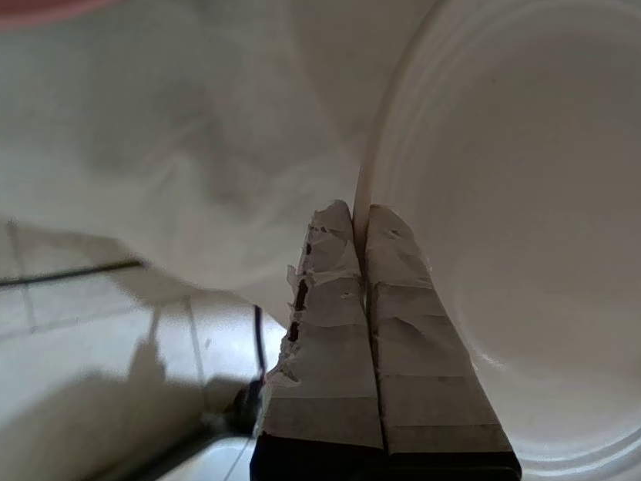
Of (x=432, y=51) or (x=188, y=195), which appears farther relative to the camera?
(x=188, y=195)

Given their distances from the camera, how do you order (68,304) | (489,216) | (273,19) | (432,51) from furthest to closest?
1. (68,304)
2. (273,19)
3. (489,216)
4. (432,51)

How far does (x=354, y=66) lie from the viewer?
218mm

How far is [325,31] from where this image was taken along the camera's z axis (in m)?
0.21

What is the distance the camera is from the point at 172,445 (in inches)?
18.39

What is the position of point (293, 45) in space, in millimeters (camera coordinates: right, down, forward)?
(-11, -79, 206)

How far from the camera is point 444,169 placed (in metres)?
0.16

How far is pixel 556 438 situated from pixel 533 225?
8.1 cm

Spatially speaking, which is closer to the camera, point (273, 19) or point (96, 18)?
point (96, 18)

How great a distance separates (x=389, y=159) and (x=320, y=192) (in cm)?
8.2

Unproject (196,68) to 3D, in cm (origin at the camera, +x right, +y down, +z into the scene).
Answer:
(-4.9, -6.8, 19.8)

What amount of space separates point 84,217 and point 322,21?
131 mm

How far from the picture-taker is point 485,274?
17.5 cm

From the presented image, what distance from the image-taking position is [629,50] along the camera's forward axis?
0.557 feet

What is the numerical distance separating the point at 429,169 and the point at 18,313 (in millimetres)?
595

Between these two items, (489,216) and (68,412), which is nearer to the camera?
(489,216)

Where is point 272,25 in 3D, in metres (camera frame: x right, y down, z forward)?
(-0.019, -0.086, 0.202)

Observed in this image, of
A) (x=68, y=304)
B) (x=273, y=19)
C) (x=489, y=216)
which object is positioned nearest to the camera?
(x=489, y=216)

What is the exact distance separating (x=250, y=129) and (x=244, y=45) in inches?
1.30

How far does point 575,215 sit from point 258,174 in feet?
0.41

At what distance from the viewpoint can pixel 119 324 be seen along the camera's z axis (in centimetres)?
64.3

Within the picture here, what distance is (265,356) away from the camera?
74.2cm

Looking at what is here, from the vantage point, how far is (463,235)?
0.17m
